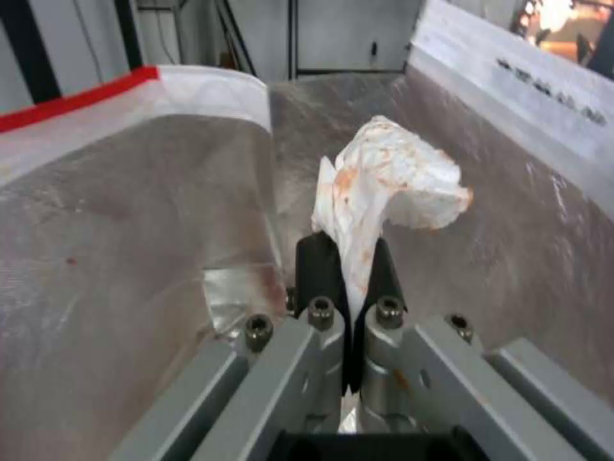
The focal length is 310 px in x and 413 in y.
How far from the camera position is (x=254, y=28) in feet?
8.535

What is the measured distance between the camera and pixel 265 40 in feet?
8.719

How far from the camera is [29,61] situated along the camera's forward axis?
0.607 m

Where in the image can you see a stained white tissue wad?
(391, 182)

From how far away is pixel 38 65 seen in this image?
0.614m

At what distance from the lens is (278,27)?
263.2cm
